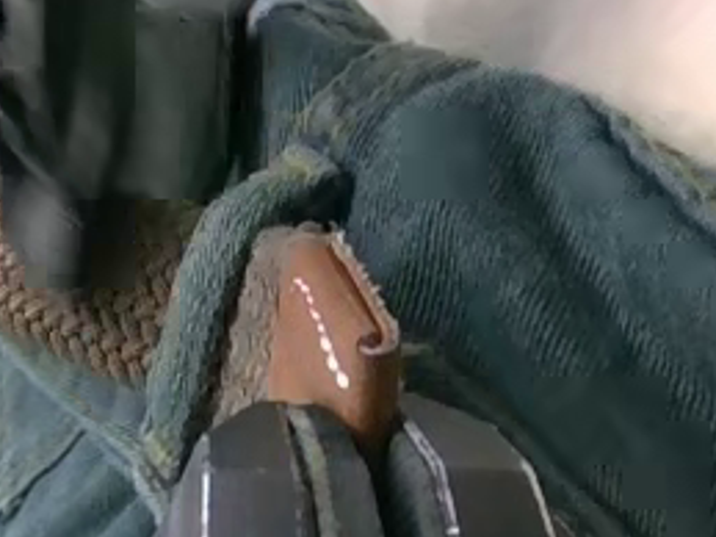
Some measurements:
Need depth of the spot at pixel column 684, row 300 from the camera. In m, please. Round it. -> Roughly 0.13 m.
Need depth of the spot at pixel column 92, row 120 from the camera. In m, please. Round it. -> Roughly 0.20 m.
Need depth of the spot at pixel column 468, row 89 from the camera. In m, please. Round it. -> Roughly 0.17 m.
Need depth of the spot at pixel column 228, row 73 from the camera. In m, please. Round it. -> Roughly 0.22 m.
Need depth of the spot at pixel column 62, row 319 from the camera. In m, please. Round it. -> Roughly 0.21 m.
Need depth of the spot at pixel column 222, row 516 from the camera. In m, please. Round it. -> Roughly 0.07 m.
